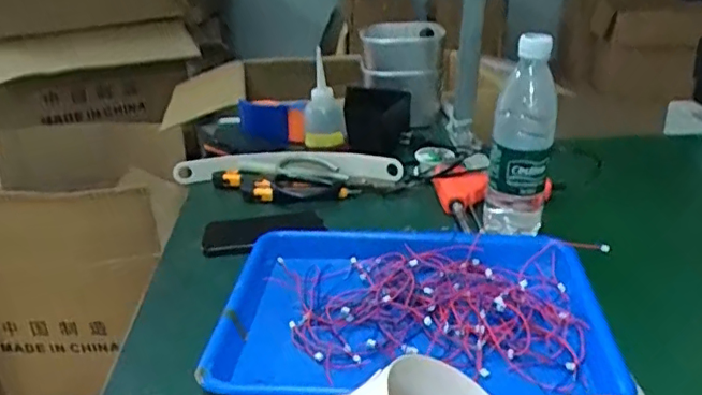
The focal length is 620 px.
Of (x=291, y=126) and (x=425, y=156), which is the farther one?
(x=291, y=126)

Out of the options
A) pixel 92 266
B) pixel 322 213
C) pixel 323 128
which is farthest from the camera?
pixel 92 266

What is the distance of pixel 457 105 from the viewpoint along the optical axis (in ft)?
3.331

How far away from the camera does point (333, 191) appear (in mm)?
820

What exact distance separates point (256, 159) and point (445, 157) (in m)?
0.264

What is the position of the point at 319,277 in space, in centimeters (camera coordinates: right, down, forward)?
(-3.3, 8.4, 65.0)

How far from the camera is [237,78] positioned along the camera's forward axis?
1.299 meters

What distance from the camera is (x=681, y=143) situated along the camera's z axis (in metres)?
1.096

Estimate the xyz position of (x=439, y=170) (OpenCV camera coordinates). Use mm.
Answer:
(118, -36, 824)

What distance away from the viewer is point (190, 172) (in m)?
0.883

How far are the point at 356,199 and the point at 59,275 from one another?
0.817 metres

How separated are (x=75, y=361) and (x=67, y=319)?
5.31 inches

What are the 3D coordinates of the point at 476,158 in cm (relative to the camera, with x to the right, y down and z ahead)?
(16.5, -5.2, 81.9)

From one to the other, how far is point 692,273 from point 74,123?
1.490 meters

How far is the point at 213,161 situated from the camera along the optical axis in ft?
2.891

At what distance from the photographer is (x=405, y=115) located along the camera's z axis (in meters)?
0.990

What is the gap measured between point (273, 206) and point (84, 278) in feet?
2.402

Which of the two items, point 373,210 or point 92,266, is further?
point 92,266

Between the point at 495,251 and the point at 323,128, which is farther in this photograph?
the point at 323,128

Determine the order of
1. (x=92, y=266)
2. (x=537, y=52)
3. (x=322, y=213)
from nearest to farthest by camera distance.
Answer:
(x=537, y=52) → (x=322, y=213) → (x=92, y=266)

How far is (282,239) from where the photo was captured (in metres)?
0.661

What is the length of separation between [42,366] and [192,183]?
0.857 meters

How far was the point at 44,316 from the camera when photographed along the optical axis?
1.384 m
